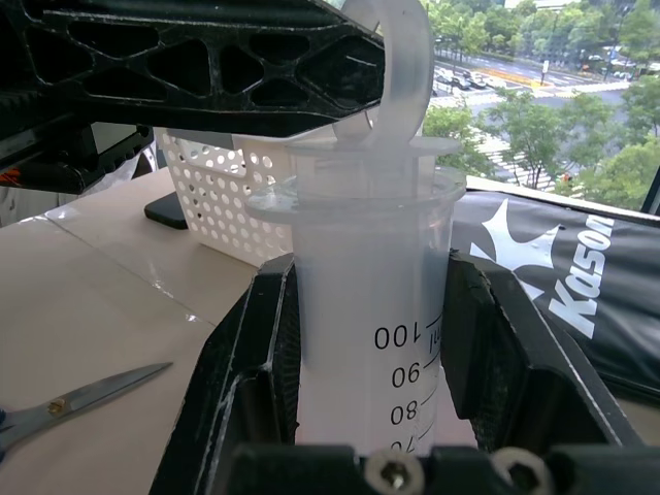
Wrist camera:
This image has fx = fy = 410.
Prompt: Quick one: how much further out is the spot at pixel x=255, y=177 than the syringe near x=366, y=310? Use millimetres.
Response: 222 mm

Prompt: Work out how far the syringe near x=366, y=310 is from the spot at pixel x=107, y=409. Use millimetres.
Response: 231 mm

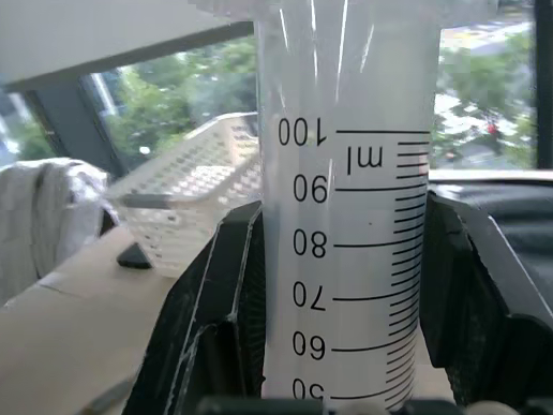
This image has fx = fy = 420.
Prompt: Quick one: how much further out is the spot at pixel x=48, y=203 than the barrel near x=346, y=258? Use millimetres.
Response: 845 mm

Prompt: Work out how far the spot at pixel x=274, y=44 is from the spot at pixel x=363, y=386. Use millimetres.
Response: 69 mm

